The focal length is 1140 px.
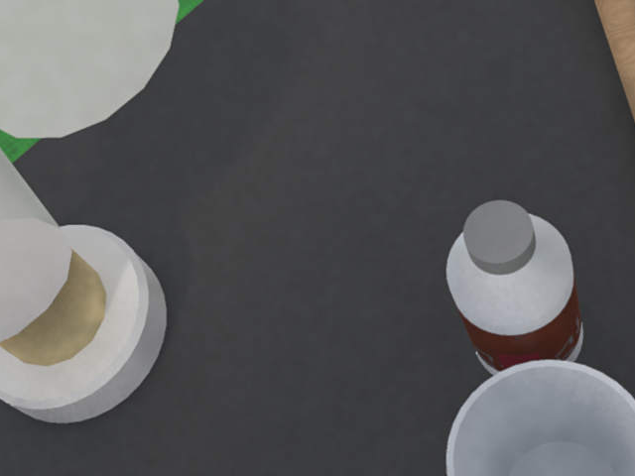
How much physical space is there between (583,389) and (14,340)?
0.290m

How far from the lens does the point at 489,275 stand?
50.2 centimetres

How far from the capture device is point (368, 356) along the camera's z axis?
620 millimetres

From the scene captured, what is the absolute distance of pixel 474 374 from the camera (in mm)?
601

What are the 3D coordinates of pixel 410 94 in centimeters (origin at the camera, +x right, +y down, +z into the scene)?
(5.6, -8.6, 68.5)

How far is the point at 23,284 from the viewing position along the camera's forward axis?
536 mm

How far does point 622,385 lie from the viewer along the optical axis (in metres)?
0.578

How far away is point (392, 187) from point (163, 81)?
17.9 cm

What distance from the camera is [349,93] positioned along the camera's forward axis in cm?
69.7

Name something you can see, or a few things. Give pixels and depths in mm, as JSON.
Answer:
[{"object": "bottle", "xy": [515, 288], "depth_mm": 503}]

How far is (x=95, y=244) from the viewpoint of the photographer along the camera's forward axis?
0.656 m

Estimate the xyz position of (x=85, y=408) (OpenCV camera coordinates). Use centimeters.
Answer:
(-12.9, 9.4, 63.1)

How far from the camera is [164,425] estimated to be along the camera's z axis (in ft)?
2.082

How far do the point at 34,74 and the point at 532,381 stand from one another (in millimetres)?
261
